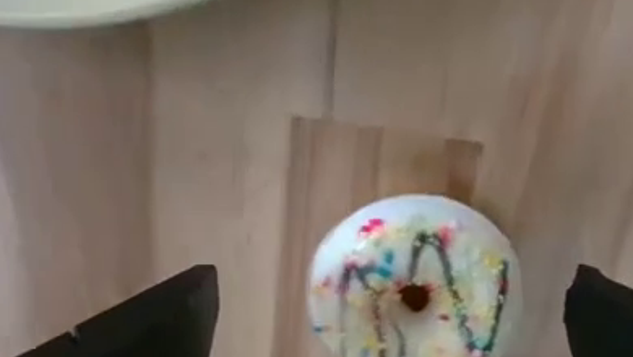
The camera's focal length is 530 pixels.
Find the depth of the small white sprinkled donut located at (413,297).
11.5cm.
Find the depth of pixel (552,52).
11.1cm.
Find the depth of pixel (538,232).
12.5cm.
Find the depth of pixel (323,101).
12.0cm.
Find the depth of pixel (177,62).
12.1cm.
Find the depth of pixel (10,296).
14.8cm.
